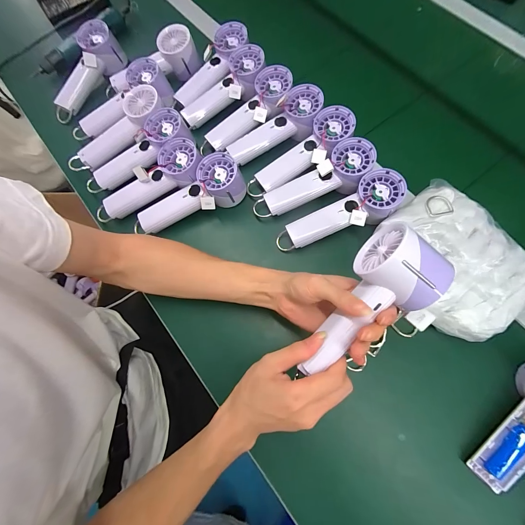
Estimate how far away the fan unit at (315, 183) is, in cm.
41.5
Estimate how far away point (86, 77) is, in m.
0.481
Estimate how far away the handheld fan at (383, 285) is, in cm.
25.2
